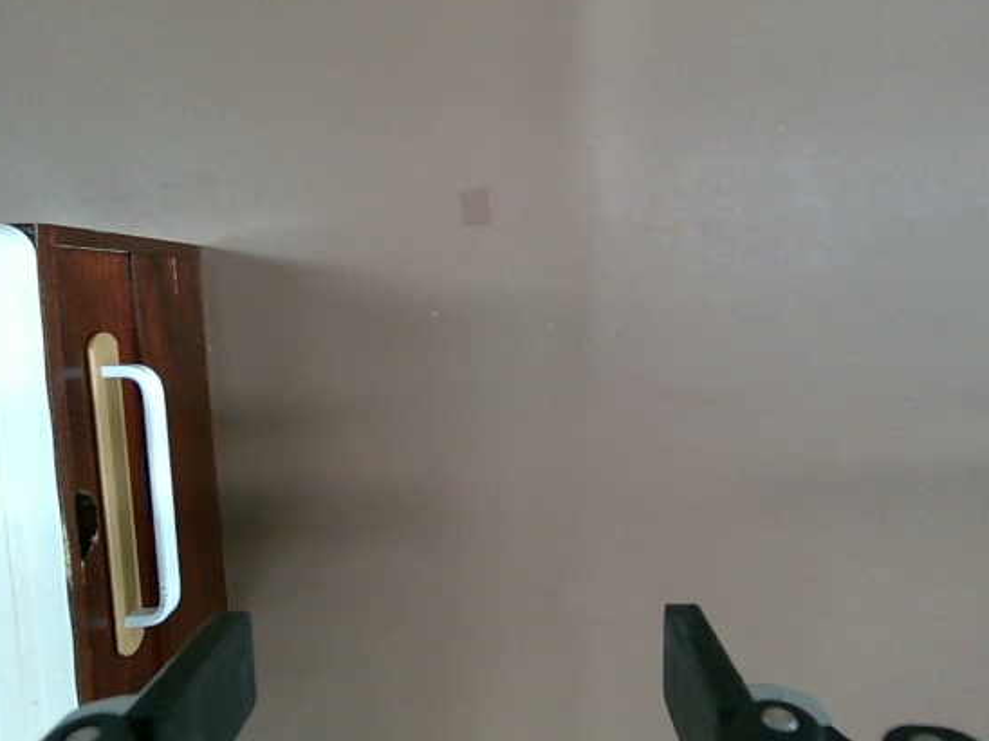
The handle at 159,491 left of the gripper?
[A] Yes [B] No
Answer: [A] Yes
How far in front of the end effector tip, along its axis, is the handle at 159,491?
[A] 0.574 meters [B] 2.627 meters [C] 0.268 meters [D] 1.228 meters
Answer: [C] 0.268 meters
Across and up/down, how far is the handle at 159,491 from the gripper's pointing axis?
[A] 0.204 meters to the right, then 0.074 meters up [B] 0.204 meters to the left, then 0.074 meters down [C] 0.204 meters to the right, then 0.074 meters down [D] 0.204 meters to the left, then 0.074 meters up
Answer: [B] 0.204 meters to the left, then 0.074 meters down
